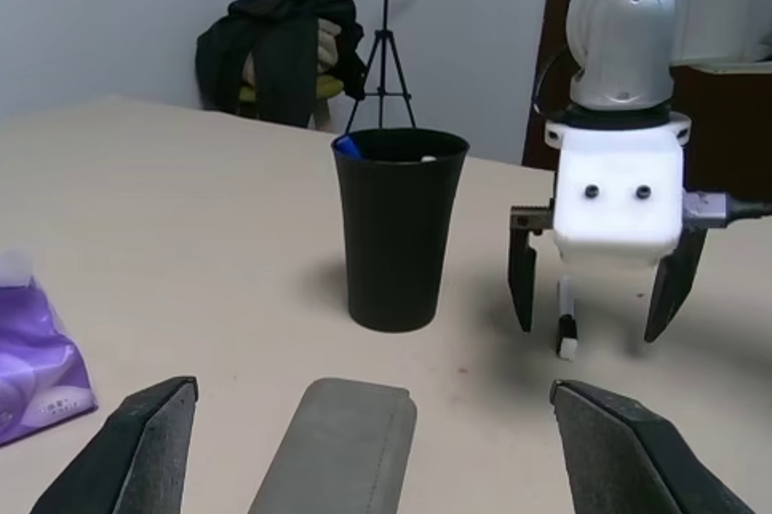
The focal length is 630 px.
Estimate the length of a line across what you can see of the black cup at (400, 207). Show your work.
True size ≈ 13.0 cm
Endpoints: (400, 130), (400, 331)
Size in the image = 331 - 130 = 201 px
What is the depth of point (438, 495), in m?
0.284
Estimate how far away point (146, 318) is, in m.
0.433
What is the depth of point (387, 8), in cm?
218.6
